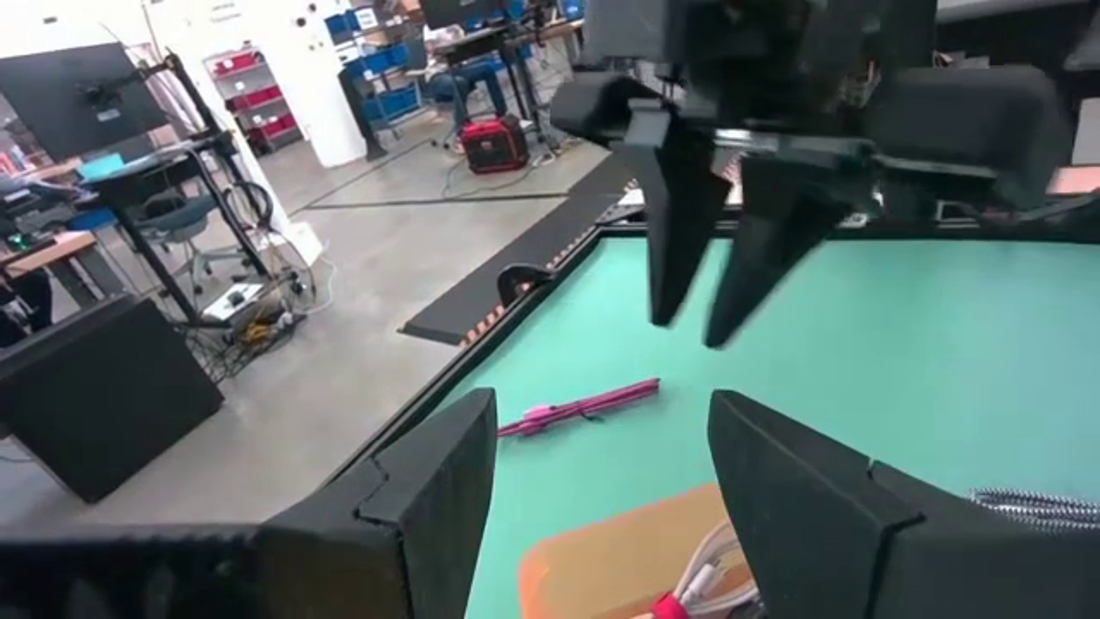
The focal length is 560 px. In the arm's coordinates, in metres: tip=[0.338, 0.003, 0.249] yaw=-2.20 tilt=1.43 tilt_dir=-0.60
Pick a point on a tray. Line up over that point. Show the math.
Tray: at (593, 561)
Where the gripper would land: below the picture
Offset right in the picture ≈ -0.033 m
Offset up in the picture ≈ 0.138 m
Picture right, in the arm's axes = (cos(yaw), sin(yaw)) = (cos(-2.20), sin(-2.20)) = (-0.589, -0.808)
Picture up, in the arm's axes = (-sin(yaw), cos(yaw)) = (0.808, -0.589)
Move = offset right × picture right + offset up × picture up = -0.033 × (-0.589, -0.808) + 0.138 × (0.808, -0.589) = (0.131, -0.055) m
Goal = tip + move = (0.338, 0.003) + (0.131, -0.055) = (0.469, -0.052) m
Distance to move = √(0.131² + (-0.055)²) = 0.142 m
Lined up to begin with (within 0.02 m)? 0.142 ≥ 0.02, so no
